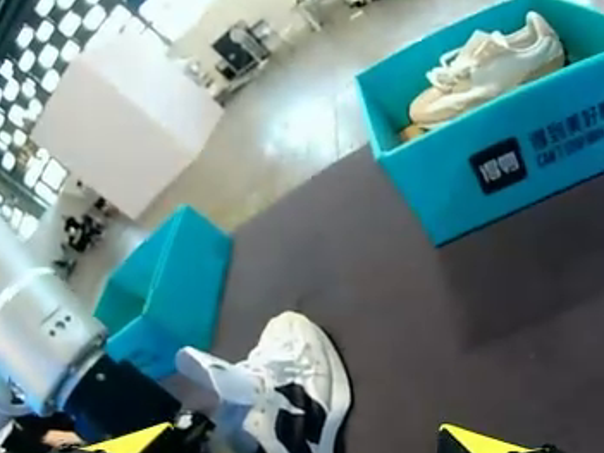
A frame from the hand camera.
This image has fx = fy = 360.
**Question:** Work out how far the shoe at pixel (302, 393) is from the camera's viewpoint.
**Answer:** 32.6 cm.

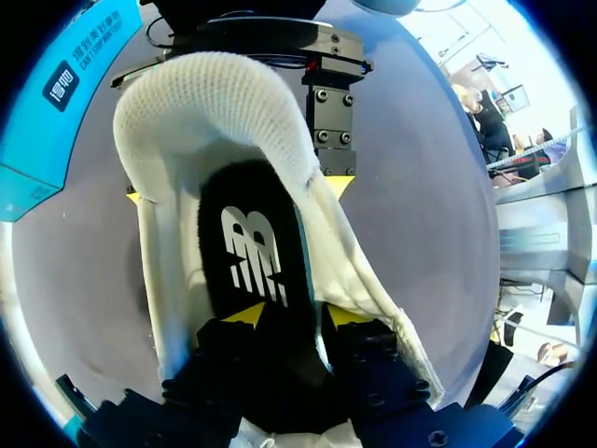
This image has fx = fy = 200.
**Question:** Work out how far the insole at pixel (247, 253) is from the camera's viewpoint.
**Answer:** 10.8 cm.

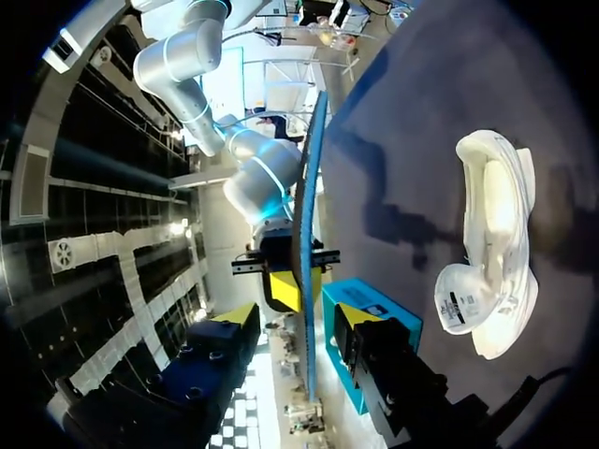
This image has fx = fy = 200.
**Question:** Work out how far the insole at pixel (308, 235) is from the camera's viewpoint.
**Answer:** 11.3 cm.

